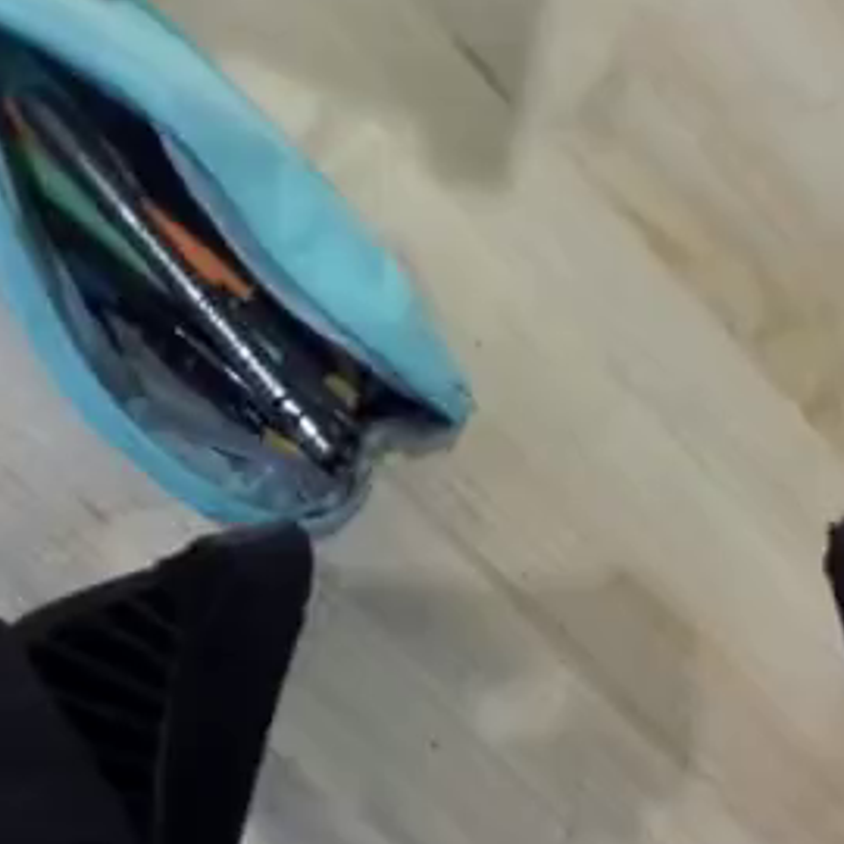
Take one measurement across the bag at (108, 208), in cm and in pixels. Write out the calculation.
Physical size ≈ 8.8 cm
Edge pixels: (4, 297), (243, 95)
Size in the image = √((243 − 4)² + (297 − 95)²) = 313 px
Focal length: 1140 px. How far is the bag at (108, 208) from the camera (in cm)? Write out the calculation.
Distance = focal length × physical size / size in the image = 1140 × 8.8 / 313 = 32.1 cm
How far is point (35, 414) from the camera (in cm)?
38.0
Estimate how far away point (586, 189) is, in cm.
43.9
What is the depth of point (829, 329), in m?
0.468
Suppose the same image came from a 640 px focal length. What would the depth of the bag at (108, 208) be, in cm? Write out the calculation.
Distance = focal length × physical size / size in the image = 640 × 8.8 / 313 = 18.0 cm
